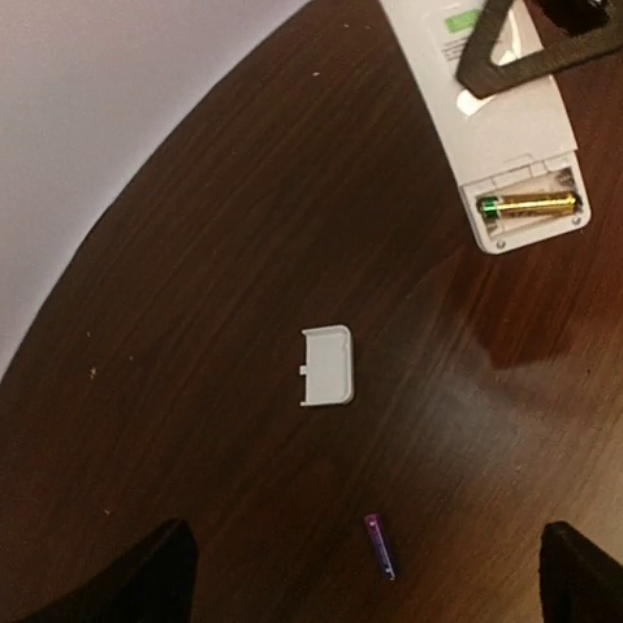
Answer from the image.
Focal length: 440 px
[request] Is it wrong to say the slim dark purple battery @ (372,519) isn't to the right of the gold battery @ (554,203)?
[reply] No
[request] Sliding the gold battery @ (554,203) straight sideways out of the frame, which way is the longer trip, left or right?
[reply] Left
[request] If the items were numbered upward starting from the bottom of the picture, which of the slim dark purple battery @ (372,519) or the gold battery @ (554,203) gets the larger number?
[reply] The gold battery
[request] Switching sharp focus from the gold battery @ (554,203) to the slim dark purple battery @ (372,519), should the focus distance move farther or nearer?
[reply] Farther
